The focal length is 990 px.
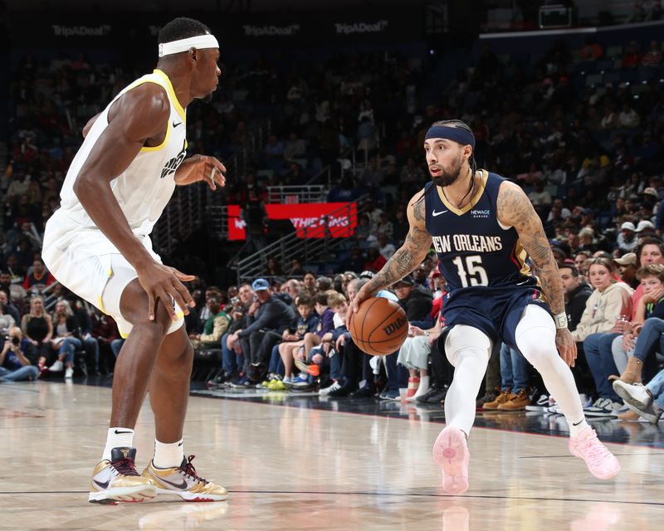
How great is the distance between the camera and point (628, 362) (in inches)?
308

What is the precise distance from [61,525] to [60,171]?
18.4m

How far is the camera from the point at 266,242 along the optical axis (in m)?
18.4

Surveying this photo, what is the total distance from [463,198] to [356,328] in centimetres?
97

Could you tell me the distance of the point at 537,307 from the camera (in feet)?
15.8

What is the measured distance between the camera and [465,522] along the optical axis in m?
3.79

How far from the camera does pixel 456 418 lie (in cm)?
440

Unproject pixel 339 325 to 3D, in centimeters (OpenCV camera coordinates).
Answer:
(8, 67, 1098)

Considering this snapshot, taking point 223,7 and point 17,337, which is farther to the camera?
point 223,7

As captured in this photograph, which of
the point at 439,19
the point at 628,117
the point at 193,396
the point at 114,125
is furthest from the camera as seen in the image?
the point at 439,19

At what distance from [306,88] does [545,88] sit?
5.65m

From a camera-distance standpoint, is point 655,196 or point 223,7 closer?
point 655,196

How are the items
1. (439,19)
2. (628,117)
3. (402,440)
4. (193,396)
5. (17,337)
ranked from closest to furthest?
(402,440), (193,396), (17,337), (628,117), (439,19)

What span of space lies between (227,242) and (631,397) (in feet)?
42.5

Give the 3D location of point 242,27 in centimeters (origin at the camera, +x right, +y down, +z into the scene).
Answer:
(-215, -574, 2394)

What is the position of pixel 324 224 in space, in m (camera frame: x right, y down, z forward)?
(-0.13, -0.75, 18.12)

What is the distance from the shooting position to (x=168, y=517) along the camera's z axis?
391 cm

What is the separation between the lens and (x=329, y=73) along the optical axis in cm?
2308

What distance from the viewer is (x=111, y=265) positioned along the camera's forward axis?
12.8 ft

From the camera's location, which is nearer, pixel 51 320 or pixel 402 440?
pixel 402 440

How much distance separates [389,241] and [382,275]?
461 inches

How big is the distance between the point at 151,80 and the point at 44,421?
15.6 feet

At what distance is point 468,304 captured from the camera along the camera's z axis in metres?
4.93
